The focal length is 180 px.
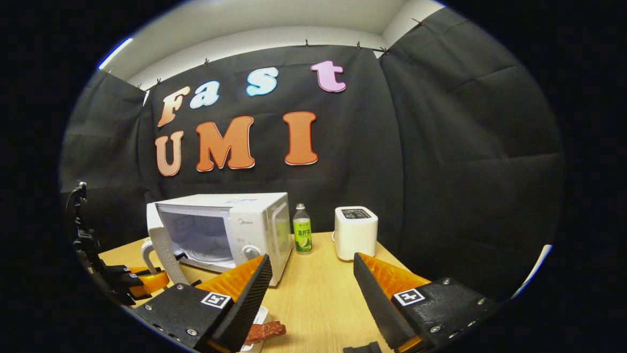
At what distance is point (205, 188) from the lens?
82.7 cm

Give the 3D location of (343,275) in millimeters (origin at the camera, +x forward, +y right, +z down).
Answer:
(412, 88, 321)

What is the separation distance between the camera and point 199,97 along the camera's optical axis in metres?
0.811

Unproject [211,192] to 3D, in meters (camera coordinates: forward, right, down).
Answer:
(0.831, -0.567, 0.099)

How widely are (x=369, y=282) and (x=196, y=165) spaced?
1026mm

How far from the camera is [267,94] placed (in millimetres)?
830

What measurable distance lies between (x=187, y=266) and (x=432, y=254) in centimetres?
106.2

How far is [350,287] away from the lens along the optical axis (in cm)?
34.5

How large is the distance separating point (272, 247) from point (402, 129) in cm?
95.2

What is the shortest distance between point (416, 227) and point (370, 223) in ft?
1.687

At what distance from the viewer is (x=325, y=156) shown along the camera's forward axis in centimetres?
86.5

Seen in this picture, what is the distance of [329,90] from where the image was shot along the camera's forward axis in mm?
858

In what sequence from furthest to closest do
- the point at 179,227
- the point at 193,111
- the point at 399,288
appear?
1. the point at 193,111
2. the point at 179,227
3. the point at 399,288

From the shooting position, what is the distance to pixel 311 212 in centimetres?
86.8

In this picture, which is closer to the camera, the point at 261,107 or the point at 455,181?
the point at 455,181

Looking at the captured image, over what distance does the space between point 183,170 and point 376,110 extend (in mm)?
1200

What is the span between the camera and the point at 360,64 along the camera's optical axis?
87.1 centimetres

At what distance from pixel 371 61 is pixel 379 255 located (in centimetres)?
125.8

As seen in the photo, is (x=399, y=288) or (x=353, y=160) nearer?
(x=399, y=288)

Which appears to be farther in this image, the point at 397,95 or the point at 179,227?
the point at 397,95

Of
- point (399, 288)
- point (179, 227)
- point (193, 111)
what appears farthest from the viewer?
point (193, 111)

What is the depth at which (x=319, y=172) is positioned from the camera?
34.06 inches

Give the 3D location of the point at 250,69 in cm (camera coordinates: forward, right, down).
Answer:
(82.7, -39.0, -77.3)
